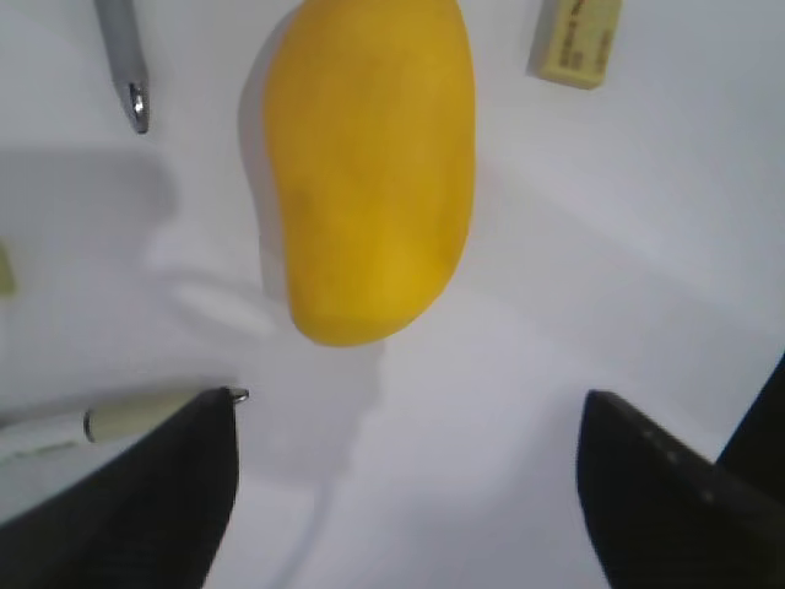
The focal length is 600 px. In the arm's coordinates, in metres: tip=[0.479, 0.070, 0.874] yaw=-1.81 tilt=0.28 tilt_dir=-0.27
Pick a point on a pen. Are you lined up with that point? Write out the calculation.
Pen: at (126, 49)
Spot straight below the gripper: (399, 344)
Gap right in the picture ≈ -0.092 m
Gap up in the picture ≈ 0.102 m
Picture right, in the arm's axes = (cos(yaw), sin(yaw)) = (cos(-1.81), sin(-1.81)) = (-0.237, -0.972)
Picture up, in the arm's axes = (-sin(yaw), cos(yaw)) = (0.972, -0.237)
Move = gap right × picture right + gap up × picture up = -0.092 × (-0.237, -0.972) + 0.102 × (0.972, -0.237) = (0.121, 0.065) m
New position = tip + move = (0.479, 0.070) + (0.121, 0.065) = (0.600, 0.135) m
Distance to move = √(0.121² + 0.065²) = 0.137 m
Lined up (within 0.02 m)? 0.137 ≥ 0.02, so no
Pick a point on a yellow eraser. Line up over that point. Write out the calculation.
Yellow eraser: at (584, 30)
Spot straight below the gripper: (399, 344)
Gap right in the picture ≈ 0.062 m
Gap up in the picture ≈ 0.111 m
Picture right, in the arm's axes = (cos(yaw), sin(yaw)) = (cos(-1.81), sin(-1.81)) = (-0.237, -0.972)
Picture up, in the arm's axes = (-sin(yaw), cos(yaw)) = (0.972, -0.237)
Move = gap right × picture right + gap up × picture up = 0.062 × (-0.237, -0.972) + 0.111 × (0.972, -0.237) = (0.093, -0.087) m
New position = tip + move = (0.479, 0.070) + (0.093, -0.087) = (0.572, -0.017) m
Distance to move = √(0.093² + (-0.087)²) = 0.127 m
Lined up before the move (within 0.02 m)? 0.127 ≥ 0.02, so no
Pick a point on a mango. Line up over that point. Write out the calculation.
Mango: at (369, 98)
Spot straight below the gripper: (399, 344)
Gap right in the picture ≈ -0.009 m
Gap up in the picture ≈ 0.079 m
Picture right, in the arm's axes = (cos(yaw), sin(yaw)) = (cos(-1.81), sin(-1.81)) = (-0.237, -0.972)
Picture up, in the arm's axes = (-sin(yaw), cos(yaw)) = (0.972, -0.237)
Move = gap right × picture right + gap up × picture up = -0.009 × (-0.237, -0.972) + 0.079 × (0.972, -0.237) = (0.079, -0.010) m
New position = tip + move = (0.479, 0.070) + (0.079, -0.010) = (0.558, 0.060) m
Distance to move = √(0.079² + (-0.010)²) = 0.080 m
Lined up before the move (within 0.02 m)? 0.080 ≥ 0.02, so no
